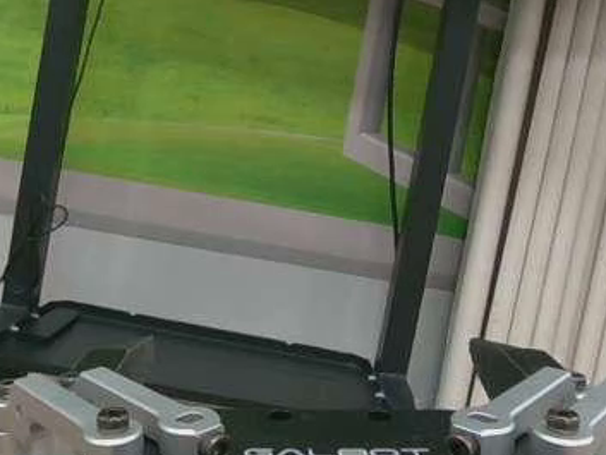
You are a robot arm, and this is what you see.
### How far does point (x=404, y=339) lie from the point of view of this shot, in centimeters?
91.7 cm

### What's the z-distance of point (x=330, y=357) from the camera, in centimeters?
98.3 cm

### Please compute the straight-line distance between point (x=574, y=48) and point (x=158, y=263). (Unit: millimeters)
666 mm

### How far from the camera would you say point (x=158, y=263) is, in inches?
40.6 in

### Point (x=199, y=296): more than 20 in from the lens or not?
yes

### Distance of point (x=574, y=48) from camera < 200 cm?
yes

